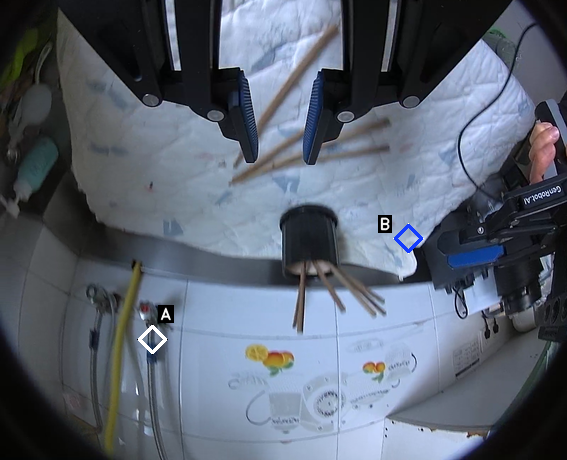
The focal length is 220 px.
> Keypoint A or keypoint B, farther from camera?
keypoint B
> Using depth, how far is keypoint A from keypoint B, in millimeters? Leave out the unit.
637
